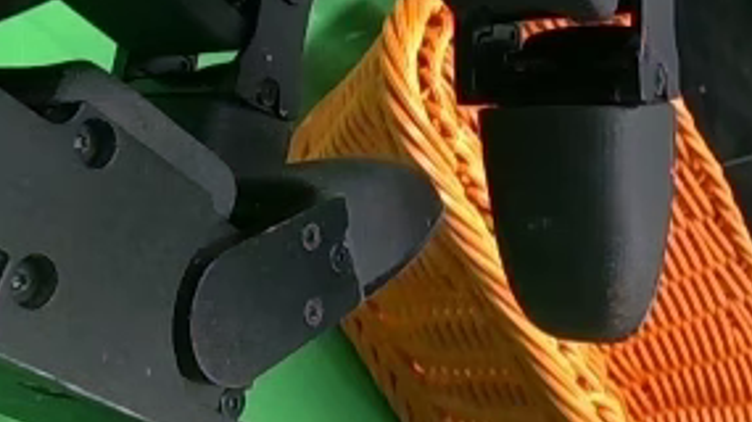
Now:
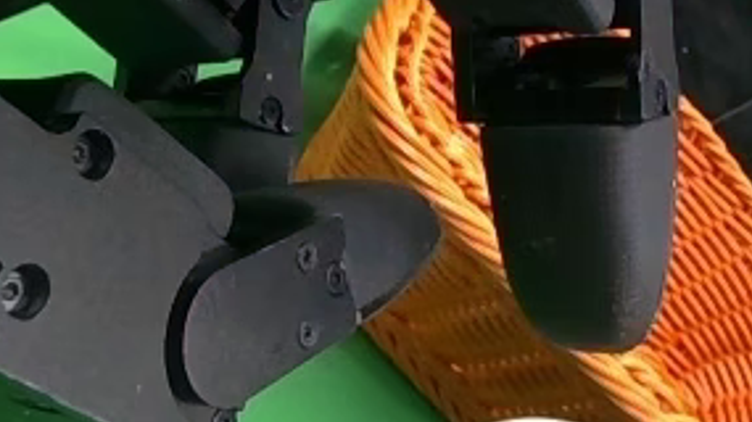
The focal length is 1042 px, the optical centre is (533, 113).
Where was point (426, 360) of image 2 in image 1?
[389, 353]
